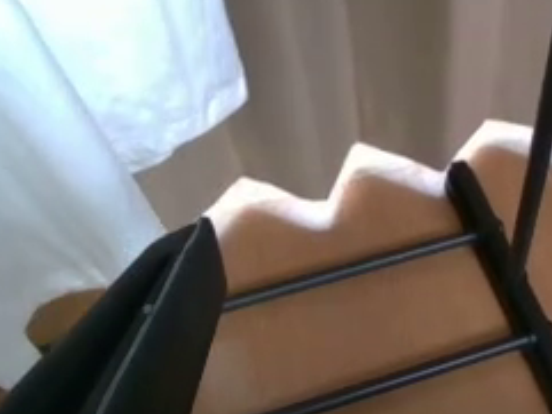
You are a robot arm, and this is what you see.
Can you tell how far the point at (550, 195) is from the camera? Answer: I'd say 1001 mm.
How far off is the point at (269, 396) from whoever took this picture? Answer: 870 mm from the camera.
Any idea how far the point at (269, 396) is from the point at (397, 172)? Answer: Estimated: 365 mm.
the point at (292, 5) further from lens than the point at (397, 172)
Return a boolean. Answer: false
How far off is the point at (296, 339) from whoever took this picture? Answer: That's 913 mm.
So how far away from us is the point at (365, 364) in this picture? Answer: Looks like 876 mm.
